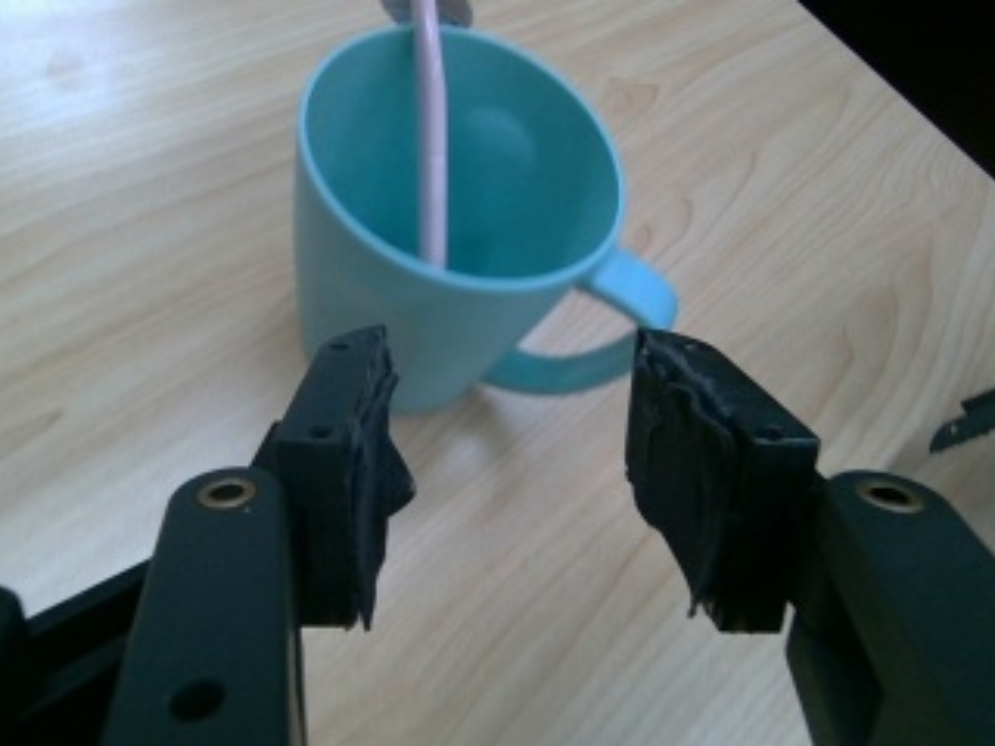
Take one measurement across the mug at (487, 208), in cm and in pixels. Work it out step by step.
True size ~ 8.8 cm
Edges: (295, 232), (622, 193)
Apparent size = sqrt((622 - 295)**2 + (232 - 193)**2) = 329 px
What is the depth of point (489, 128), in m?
0.215
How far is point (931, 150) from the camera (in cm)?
41.7
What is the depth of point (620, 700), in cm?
22.3
